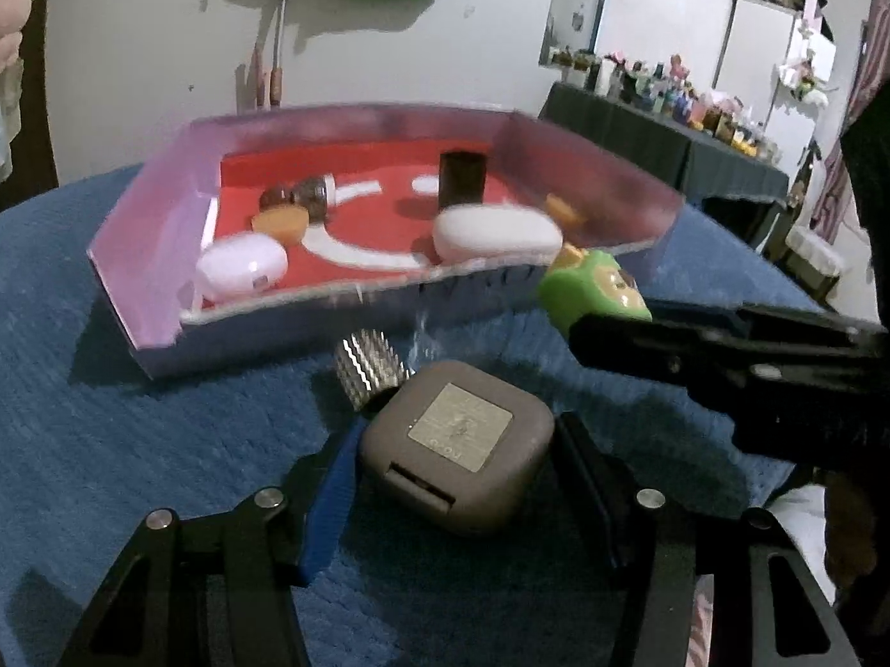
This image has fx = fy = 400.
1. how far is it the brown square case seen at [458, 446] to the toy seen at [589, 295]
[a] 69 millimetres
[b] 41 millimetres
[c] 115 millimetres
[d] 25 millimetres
[a] 69 millimetres
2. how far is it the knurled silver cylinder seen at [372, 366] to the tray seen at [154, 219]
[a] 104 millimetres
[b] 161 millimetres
[b] 161 millimetres
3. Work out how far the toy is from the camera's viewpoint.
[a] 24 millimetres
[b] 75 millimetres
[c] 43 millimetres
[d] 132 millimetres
[d] 132 millimetres
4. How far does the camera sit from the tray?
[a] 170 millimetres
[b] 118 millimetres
[a] 170 millimetres
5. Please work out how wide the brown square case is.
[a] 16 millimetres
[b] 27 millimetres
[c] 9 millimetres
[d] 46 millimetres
[d] 46 millimetres
